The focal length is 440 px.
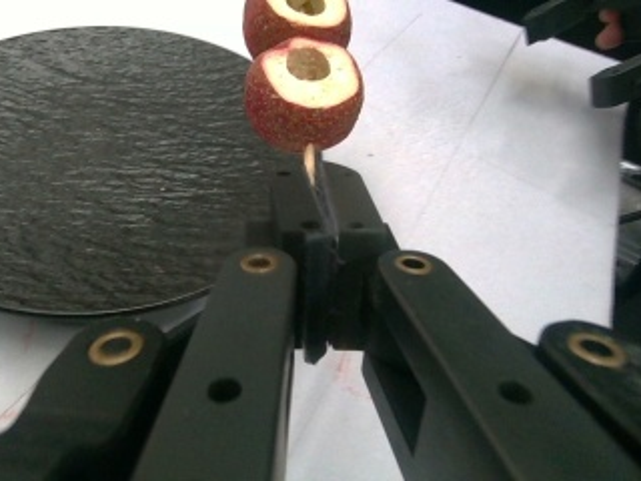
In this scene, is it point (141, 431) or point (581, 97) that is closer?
point (141, 431)

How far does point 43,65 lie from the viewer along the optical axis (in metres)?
0.238

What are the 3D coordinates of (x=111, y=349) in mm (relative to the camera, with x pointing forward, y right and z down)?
(60, -30, 16)

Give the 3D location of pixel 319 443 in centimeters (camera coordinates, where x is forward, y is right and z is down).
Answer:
(16.3, -0.1, 7.6)

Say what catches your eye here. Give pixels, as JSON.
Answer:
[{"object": "stick", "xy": [311, 163]}]

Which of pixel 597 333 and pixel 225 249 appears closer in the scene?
pixel 597 333

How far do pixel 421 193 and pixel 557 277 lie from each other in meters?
0.086

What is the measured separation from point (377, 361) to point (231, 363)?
40mm

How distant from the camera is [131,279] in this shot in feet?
0.548

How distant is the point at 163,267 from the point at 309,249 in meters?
0.106

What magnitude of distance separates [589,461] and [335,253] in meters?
0.055

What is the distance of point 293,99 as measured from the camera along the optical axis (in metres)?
0.102

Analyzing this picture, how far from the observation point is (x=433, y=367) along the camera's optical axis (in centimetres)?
6.2

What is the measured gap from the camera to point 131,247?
182 mm

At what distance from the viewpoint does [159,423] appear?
0.153 feet

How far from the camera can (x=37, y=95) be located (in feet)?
0.742

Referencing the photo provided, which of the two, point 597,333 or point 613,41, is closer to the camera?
point 597,333

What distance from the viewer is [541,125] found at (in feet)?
1.134
